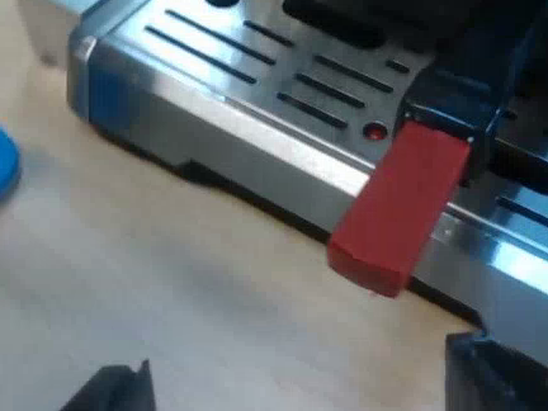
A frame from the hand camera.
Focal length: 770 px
From the camera's point of view, how much farther is the spot at pixel <217, 324> than the holder at <462, 104>? 5.5 inches behind.
The spot at pixel <398, 83> further away than the spot at pixel <448, 103>? (yes/no) yes
Distance of the spot at pixel <5, 392> from the lens? Estimated at 13.0 inches.
the depth at the spot at pixel <371, 201>? Roughly 7.8 inches.
Compute the depth of the spot at pixel <32, 367> in camera coordinates. Estimated at 13.3 inches.
What distance separates the spot at pixel <117, 324> from the camera? Approximately 13.8 inches.
